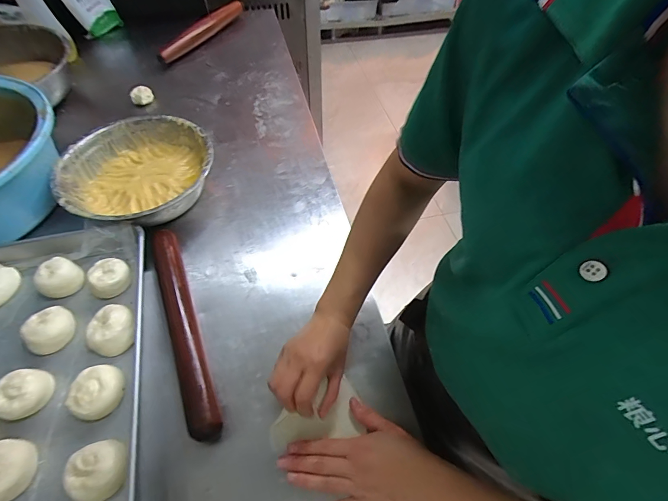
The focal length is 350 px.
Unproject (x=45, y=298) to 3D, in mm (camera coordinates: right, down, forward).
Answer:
(-440, 74, 533)

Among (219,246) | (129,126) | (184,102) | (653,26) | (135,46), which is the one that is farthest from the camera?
(135,46)

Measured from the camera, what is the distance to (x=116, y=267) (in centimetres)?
53.3

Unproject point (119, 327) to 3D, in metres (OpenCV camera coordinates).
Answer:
(-0.294, 0.105, 0.478)

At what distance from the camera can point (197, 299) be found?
0.539m

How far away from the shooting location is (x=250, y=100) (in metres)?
0.850

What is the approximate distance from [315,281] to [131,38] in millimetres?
1258

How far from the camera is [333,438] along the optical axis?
16.90 inches

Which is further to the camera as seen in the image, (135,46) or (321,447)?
(135,46)

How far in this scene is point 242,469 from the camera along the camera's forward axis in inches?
16.31

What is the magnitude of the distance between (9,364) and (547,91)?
0.682m

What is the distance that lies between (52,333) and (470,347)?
1.752 feet

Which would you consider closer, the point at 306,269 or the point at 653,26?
the point at 653,26

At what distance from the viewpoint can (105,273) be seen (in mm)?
525

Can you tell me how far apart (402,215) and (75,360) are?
19.54 inches

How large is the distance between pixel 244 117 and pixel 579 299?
2.640ft

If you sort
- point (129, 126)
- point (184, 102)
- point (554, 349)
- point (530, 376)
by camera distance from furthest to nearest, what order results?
point (184, 102)
point (129, 126)
point (530, 376)
point (554, 349)

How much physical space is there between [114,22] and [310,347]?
1403mm

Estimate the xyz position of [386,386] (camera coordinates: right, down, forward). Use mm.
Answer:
(71, 184, 474)

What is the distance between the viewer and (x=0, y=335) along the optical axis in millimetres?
506

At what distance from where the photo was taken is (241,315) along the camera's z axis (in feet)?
1.741

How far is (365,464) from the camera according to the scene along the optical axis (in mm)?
393

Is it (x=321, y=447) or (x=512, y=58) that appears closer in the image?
(x=512, y=58)
